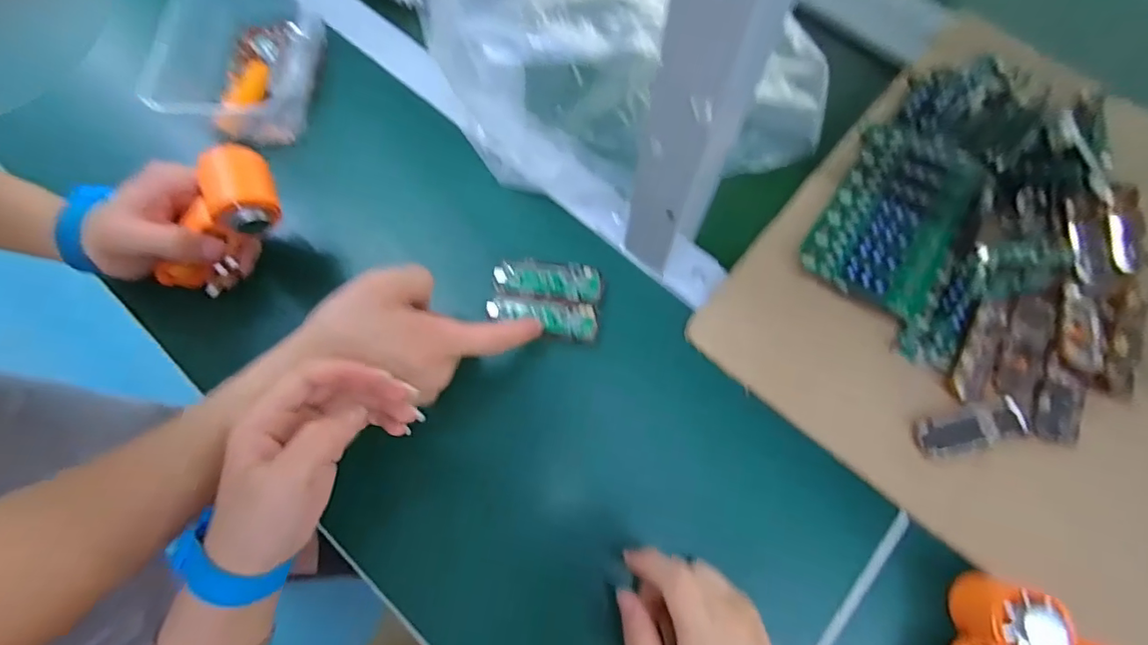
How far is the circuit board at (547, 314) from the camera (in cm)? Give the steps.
Opposite edges: (485, 307), (599, 326)
Physical size ≈ 8.9 cm
Apparent size = √((599 − 485)² + (326 − 307)²) = 116 px
Focal length ≈ 530 px
Depth = focal length × physical size ÷ apparent size = 530 × 8.9 ÷ 116 = 40.7 cm
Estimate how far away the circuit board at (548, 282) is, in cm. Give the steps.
Opposite edges: (493, 276), (603, 284)
Physical size ≈ 8.7 cm
Apparent size = √((603 − 493)² + (284 − 276)²) = 110 px
Depth = focal length × physical size ÷ apparent size = 530 × 8.7 ÷ 110 = 41.9 cm
